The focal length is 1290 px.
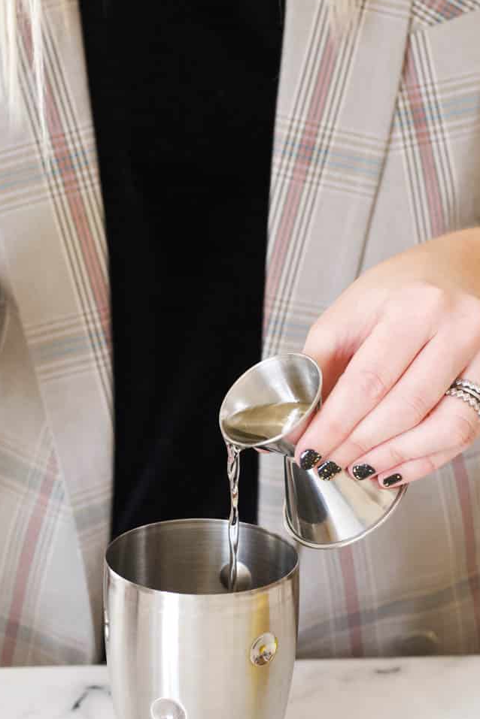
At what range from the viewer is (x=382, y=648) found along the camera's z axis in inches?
39.0

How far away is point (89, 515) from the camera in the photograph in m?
0.96

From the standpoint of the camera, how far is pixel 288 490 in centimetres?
71

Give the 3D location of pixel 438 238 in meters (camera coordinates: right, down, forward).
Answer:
(0.13, -0.08, 0.83)

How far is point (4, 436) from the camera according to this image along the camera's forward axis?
0.99m

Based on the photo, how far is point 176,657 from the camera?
62cm

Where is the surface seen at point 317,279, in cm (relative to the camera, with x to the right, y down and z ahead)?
(6, -6, 95)

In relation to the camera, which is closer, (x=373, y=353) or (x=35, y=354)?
(x=373, y=353)

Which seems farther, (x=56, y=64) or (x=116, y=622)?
(x=56, y=64)

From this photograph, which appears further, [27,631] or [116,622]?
[27,631]

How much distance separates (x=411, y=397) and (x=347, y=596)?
13.1 inches

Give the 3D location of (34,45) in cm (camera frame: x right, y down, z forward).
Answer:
(-15, -22, 92)

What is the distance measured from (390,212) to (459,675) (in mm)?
338

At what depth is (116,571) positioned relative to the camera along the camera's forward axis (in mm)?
676

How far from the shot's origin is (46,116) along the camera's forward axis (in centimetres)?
93

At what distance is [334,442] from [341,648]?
1.20ft

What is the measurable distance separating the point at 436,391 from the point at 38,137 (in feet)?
1.27

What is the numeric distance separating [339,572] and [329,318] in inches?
12.2

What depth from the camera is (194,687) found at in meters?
0.63

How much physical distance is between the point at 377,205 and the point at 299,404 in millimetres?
299

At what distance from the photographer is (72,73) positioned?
935 mm
